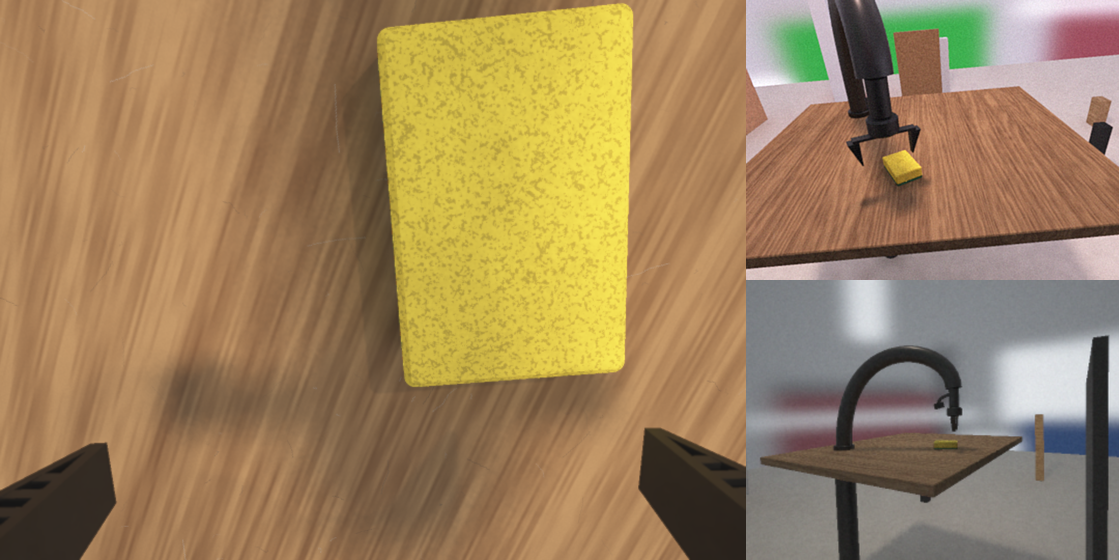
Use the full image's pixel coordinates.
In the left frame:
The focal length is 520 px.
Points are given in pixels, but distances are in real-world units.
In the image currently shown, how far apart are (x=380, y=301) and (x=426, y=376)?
35 mm

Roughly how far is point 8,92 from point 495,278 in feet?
0.52

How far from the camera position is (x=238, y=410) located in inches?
7.26

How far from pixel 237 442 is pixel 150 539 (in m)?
0.06

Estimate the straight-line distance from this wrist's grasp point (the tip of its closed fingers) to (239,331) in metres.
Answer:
0.09

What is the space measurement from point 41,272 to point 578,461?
19.8cm

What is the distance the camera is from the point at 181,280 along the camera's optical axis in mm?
173

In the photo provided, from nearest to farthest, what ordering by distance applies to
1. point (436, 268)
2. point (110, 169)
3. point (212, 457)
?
point (436, 268) < point (110, 169) < point (212, 457)

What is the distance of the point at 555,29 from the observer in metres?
0.13

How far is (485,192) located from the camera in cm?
13.6

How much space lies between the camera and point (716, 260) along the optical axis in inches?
6.63

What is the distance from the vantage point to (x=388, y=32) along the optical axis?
0.13 metres

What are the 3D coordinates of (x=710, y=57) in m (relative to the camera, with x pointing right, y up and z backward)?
(0.101, 0.066, -0.154)

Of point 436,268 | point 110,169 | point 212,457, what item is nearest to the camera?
point 436,268

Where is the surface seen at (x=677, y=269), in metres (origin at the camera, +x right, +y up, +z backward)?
(0.100, 0.004, -0.169)

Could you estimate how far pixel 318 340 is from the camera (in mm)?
178

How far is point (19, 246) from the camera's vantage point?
0.17 m

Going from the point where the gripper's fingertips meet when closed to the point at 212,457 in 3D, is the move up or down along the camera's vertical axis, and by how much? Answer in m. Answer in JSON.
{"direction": "down", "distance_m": 0.028}

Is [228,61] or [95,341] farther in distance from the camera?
[95,341]

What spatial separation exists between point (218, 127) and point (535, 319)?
0.368 feet

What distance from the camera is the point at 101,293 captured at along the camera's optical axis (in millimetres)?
175

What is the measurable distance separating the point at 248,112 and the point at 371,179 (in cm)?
4.3

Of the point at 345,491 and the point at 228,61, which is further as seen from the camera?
the point at 345,491

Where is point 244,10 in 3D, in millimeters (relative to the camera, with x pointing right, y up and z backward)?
(-38, 80, -154)

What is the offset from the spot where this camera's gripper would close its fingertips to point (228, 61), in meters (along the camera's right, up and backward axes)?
(-0.045, 0.103, -0.055)
